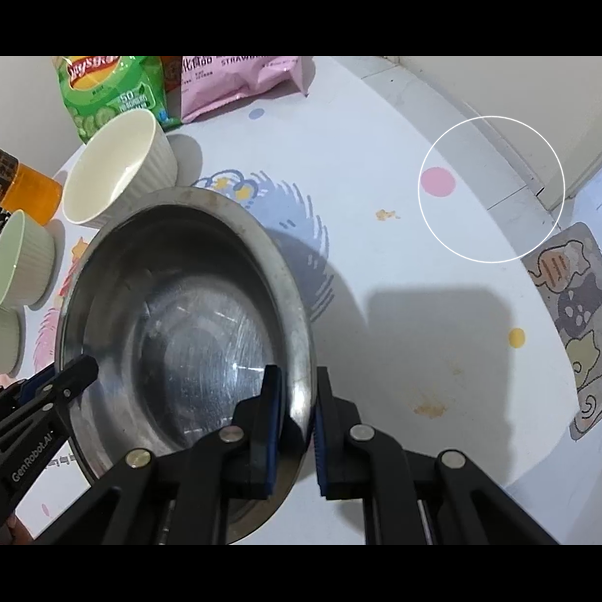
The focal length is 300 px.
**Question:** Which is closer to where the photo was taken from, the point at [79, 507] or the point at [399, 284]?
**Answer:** the point at [79, 507]

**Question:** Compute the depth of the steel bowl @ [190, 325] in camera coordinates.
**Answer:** 179 mm

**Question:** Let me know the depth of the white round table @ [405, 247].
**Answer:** 182 mm

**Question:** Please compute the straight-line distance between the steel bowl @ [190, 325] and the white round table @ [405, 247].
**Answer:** 144 mm

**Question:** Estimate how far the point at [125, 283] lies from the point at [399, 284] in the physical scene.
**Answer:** 176 mm

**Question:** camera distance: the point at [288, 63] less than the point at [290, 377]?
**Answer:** no

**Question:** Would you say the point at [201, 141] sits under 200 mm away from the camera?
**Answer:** no

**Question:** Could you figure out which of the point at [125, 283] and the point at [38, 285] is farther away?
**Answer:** the point at [38, 285]

